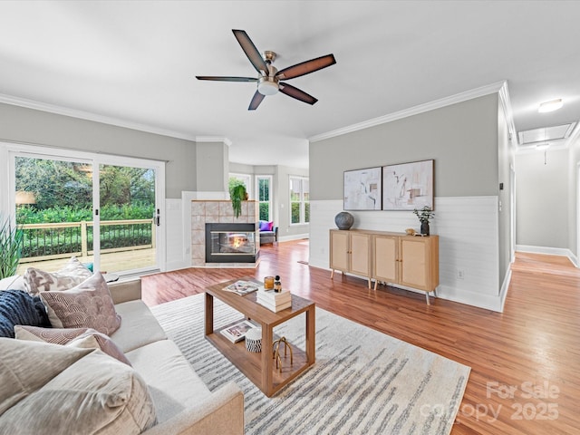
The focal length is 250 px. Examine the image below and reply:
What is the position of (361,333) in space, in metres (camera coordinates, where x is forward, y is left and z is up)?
(2.46, -0.70, -1.13)

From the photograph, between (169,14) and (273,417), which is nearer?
(273,417)

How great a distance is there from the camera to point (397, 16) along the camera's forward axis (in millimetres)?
1924

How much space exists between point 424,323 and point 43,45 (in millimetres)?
4542

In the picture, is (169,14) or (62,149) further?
(62,149)

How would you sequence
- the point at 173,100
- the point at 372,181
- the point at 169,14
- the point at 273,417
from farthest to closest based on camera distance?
the point at 372,181
the point at 173,100
the point at 169,14
the point at 273,417

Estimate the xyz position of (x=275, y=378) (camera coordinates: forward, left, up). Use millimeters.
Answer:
(1750, 104, -1120)

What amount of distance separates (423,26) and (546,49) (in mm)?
1295

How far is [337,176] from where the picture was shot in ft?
15.7

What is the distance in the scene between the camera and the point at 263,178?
8.65 meters

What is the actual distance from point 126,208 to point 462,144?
532 cm

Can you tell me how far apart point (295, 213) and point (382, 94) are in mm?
6233

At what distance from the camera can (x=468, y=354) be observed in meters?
2.12

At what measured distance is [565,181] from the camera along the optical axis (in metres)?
5.71

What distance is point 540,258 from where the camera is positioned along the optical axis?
5.57 metres

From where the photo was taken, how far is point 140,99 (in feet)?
11.1

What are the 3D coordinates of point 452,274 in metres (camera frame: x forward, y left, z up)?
(3.34, -2.16, -0.75)

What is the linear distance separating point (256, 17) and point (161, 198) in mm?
3764

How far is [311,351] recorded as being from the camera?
1950mm

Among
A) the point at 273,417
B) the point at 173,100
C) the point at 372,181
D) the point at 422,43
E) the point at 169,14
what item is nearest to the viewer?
the point at 273,417

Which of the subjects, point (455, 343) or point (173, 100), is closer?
point (455, 343)

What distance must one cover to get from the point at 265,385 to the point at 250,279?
108cm

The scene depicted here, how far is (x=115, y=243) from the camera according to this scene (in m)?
4.34
